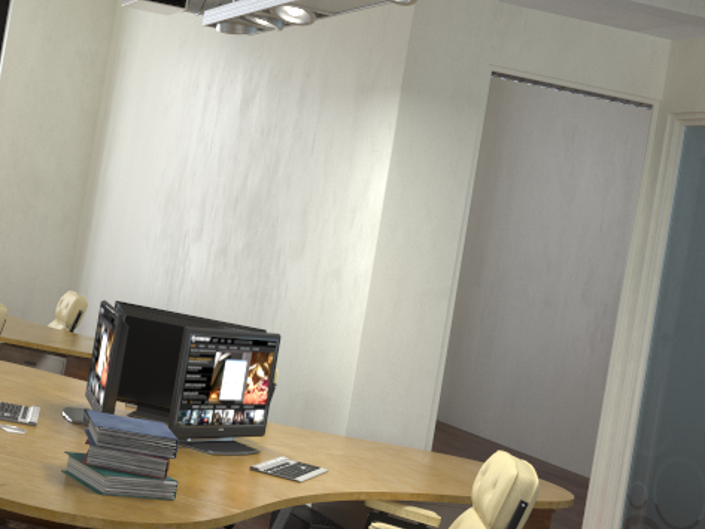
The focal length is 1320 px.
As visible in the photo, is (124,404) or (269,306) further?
(269,306)

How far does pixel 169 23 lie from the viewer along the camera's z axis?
12519mm

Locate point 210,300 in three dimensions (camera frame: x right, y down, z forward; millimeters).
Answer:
(-1102, 287, 10461)

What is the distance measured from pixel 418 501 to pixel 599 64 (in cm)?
340

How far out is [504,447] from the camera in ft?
49.1

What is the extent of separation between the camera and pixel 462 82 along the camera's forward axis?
27.4 ft

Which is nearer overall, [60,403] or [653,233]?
[60,403]

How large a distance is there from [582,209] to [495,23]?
634cm

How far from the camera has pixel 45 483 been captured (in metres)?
4.67

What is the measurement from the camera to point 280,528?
263 inches

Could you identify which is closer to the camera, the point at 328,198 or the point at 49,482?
the point at 49,482

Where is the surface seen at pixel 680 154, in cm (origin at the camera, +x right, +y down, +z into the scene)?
(197, -70, 887)

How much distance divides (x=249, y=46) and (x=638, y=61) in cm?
306

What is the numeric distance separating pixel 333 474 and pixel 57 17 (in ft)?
30.2

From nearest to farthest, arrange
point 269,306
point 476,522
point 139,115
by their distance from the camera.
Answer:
point 476,522, point 269,306, point 139,115

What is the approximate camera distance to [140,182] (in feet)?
41.2

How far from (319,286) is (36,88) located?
255 inches

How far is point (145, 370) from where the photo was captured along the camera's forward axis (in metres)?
6.74

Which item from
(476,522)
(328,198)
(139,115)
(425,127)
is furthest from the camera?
(139,115)

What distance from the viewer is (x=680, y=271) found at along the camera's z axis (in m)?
8.74

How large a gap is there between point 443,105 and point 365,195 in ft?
2.35

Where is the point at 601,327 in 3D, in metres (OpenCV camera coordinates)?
(2.36, 0.59, 14.01)

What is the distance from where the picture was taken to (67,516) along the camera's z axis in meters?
4.30
